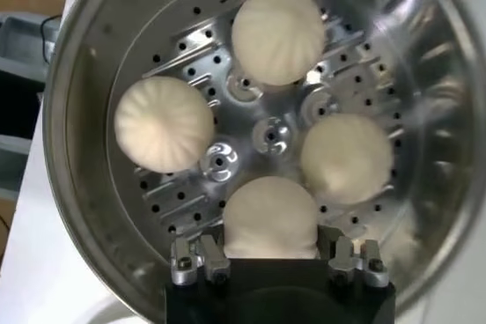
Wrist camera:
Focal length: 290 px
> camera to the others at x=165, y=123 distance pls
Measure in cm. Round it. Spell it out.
Twenty-one centimetres.
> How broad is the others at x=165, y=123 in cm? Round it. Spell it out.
Seven centimetres.
